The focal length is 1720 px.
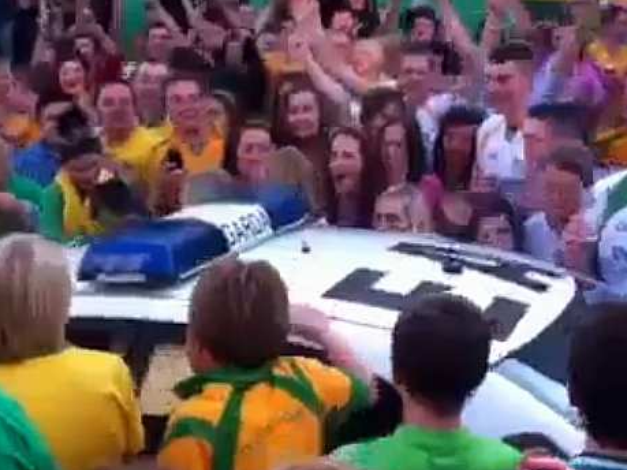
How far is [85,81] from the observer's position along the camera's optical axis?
9644 millimetres

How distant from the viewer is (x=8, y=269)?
365 centimetres

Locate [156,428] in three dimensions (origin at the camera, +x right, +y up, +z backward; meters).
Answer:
(-0.38, -0.47, -4.14)

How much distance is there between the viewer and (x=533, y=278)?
190 inches

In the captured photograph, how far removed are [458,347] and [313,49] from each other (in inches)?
241

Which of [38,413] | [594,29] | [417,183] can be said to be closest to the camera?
[38,413]

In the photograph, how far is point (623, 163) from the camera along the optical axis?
7.40 metres

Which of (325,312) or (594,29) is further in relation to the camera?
(594,29)

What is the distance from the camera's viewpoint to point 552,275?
494cm

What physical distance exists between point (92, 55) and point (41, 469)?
755 cm

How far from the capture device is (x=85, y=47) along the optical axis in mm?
10898

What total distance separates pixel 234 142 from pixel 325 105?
0.90 m

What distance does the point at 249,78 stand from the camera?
9242 millimetres

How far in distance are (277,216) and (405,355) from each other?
5.71 feet

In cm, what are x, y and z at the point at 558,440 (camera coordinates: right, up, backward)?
(56, -47, -394)

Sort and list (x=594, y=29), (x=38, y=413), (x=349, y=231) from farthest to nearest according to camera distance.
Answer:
(x=594, y=29), (x=349, y=231), (x=38, y=413)

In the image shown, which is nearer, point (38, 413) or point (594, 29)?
point (38, 413)

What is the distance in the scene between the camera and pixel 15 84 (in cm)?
951

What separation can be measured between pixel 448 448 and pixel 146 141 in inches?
176

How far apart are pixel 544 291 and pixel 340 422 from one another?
1.12m

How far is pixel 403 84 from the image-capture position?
859 cm

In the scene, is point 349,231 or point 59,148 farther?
point 59,148

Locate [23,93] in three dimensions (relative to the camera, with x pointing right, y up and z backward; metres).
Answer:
(-1.55, 0.76, -9.19)
